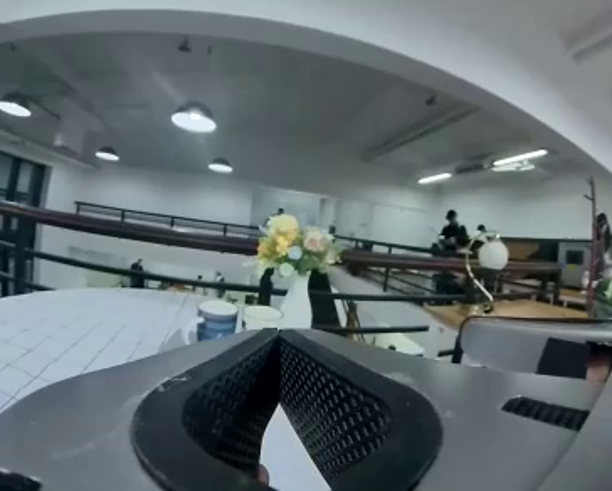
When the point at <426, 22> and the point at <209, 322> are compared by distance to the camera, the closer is the point at <209, 322>.
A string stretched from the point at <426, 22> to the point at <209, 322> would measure 1983 mm.
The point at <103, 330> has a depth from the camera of 492 mm.
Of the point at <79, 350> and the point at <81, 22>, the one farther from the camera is the point at <81, 22>.
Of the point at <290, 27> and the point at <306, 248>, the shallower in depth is the point at <306, 248>.
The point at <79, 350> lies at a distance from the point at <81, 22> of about 1755 mm.
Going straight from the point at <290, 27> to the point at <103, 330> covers 1525 mm.
